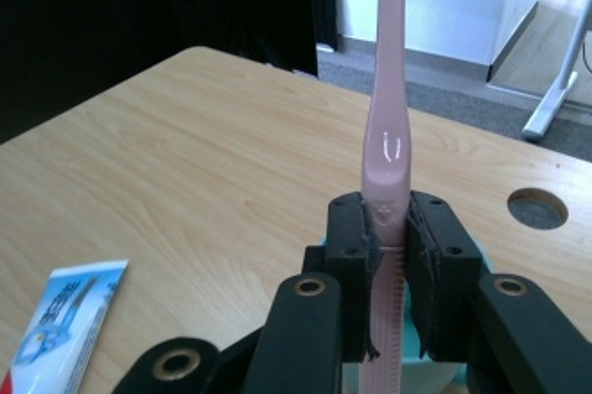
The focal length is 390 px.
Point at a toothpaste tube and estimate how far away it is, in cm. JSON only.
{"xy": [43, 376], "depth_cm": 23.5}
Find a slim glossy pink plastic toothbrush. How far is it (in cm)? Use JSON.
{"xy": [386, 154], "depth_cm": 8.7}
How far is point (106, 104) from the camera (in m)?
0.501
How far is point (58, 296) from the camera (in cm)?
28.5
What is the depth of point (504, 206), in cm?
34.0
